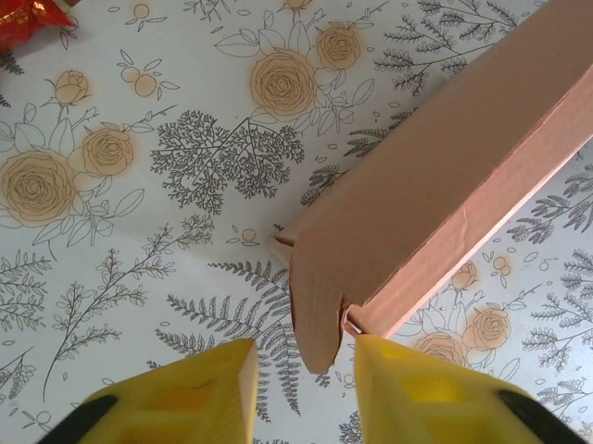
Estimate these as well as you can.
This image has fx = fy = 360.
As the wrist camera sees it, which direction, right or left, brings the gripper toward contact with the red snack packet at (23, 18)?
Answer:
Left
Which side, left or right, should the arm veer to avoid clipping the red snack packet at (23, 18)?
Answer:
Right
